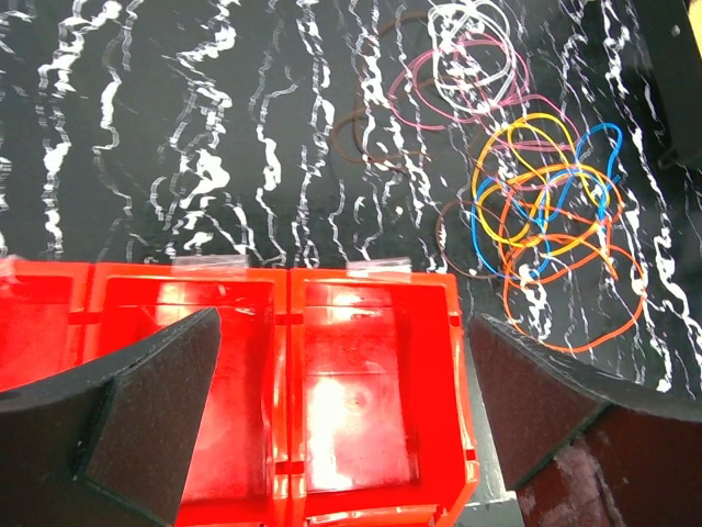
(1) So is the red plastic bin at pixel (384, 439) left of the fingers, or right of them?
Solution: right
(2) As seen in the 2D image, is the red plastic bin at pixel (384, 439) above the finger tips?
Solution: no
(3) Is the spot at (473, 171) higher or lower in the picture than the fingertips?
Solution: higher
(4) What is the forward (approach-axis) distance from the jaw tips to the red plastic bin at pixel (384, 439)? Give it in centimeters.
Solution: 3.4cm
